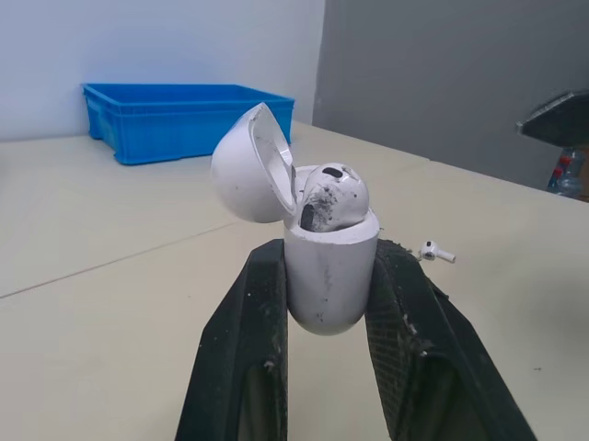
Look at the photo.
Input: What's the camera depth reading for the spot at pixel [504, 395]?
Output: Roughly 0.056 m from the viewpoint.
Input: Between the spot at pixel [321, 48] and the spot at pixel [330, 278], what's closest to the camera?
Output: The spot at pixel [330, 278] is nearer.
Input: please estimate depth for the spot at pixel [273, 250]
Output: About 0.082 m.
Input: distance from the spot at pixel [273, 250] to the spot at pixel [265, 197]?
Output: Straight line: 0.018 m.
